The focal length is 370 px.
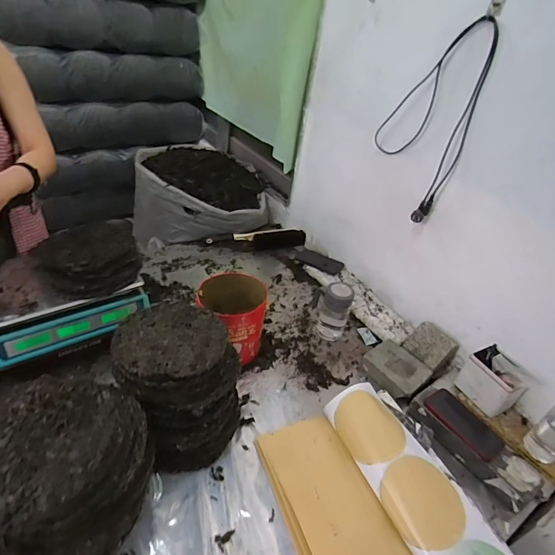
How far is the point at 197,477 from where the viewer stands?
729 mm

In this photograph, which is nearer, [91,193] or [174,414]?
[174,414]

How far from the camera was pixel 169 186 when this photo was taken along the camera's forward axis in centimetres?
133.9

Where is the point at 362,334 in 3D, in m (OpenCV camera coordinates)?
(0.257, 0.174, 1.131)

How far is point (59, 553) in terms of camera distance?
0.50 metres

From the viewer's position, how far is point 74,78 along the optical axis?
1.60 metres

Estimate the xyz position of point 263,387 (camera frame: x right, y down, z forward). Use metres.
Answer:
(-0.035, 0.270, 0.918)

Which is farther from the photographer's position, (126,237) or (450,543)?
(126,237)

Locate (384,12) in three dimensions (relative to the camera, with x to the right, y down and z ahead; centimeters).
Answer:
(27.1, -66.9, 94.4)

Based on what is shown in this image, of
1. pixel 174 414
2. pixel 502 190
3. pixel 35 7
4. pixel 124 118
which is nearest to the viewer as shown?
pixel 174 414

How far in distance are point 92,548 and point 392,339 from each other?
33.53 inches

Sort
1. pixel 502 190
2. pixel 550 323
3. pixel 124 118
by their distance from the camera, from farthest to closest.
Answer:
pixel 124 118, pixel 550 323, pixel 502 190

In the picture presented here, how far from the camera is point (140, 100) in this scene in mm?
1794

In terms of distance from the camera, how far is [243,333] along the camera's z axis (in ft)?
2.90

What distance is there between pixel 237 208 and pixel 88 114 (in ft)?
2.94

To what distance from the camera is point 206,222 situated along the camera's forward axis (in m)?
1.39

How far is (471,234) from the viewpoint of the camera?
3.144ft

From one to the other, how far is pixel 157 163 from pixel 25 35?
2.283ft

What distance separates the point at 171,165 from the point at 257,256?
1.740 feet

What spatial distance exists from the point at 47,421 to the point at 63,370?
0.39 m

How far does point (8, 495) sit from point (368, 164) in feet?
3.59

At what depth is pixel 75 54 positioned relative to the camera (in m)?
1.56

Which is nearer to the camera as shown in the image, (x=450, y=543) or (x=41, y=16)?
(x=450, y=543)
